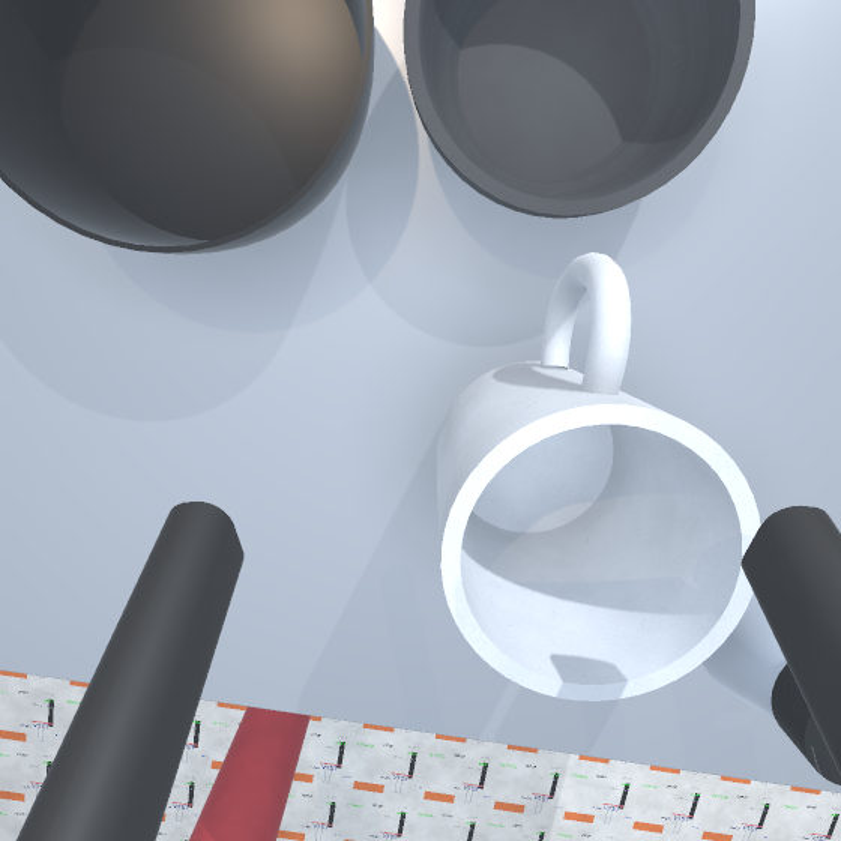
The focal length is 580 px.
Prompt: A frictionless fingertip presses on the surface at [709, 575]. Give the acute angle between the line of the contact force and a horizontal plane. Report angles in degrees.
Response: 0 degrees.

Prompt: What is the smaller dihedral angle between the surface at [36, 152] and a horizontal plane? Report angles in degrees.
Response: 82 degrees.

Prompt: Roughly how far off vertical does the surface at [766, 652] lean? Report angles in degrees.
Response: 19 degrees.

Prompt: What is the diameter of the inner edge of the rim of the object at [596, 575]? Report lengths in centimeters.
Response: 7.0cm.

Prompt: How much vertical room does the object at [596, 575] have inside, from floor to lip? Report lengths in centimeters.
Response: 9.9cm.

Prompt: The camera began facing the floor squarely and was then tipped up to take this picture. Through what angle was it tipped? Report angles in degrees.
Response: 12 degrees.

